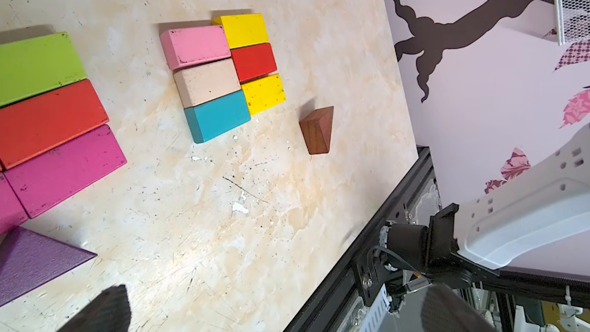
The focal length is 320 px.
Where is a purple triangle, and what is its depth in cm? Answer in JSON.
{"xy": [31, 259], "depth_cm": 16.2}
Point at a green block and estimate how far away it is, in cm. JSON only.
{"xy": [3, 74], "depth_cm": 17.3}
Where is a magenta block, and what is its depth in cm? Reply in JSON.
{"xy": [72, 166], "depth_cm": 19.3}
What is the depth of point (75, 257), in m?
0.177
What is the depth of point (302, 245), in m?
0.369
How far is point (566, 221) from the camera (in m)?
0.269
